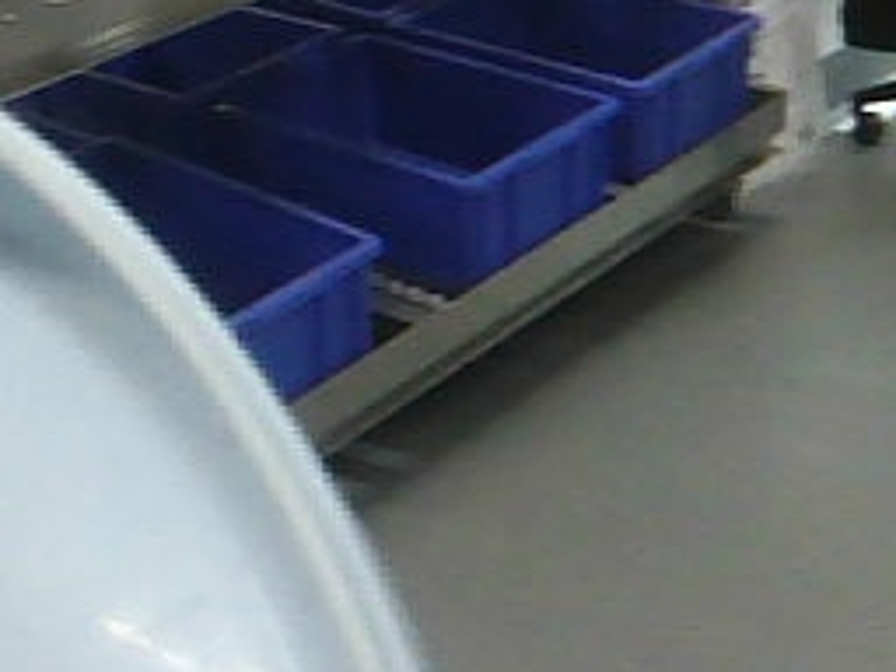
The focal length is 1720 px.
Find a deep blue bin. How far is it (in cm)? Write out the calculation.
Location: (526, 166)
Edges: (227, 114), (589, 211)
Span in pixels = √((589 - 227)² + (211 - 114)²) = 375 px
Physical span ≈ 50.3 cm
Distance from the camera = focal length × physical span / span in pixels = 1720 × 50.3 / 375 = 230.7 cm
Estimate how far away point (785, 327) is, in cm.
251.0
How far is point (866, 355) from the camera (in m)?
2.403
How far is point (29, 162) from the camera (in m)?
0.148
